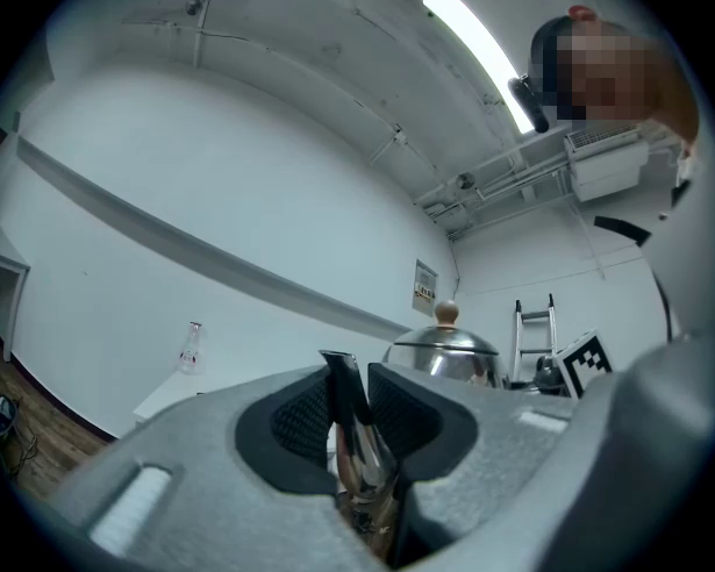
Q1. Check whether the point at (460,249) lies at a greater depth than the point at (494,299).
A1. yes

Q2. Please tell me whether the point at (208,184) or the point at (414,286) is farther from the camera.
A2. the point at (414,286)

Q3. Quick one: depth of the point at (310,169)? Roughly is fine.
A3. 1.2 m

Q4. farther from camera: the point at (466,304) than the point at (433,136)?
A4. yes

Q5. what's the real distance the point at (494,299) to the point at (310,169)
Roughly is fine.
A5. 2.4 m

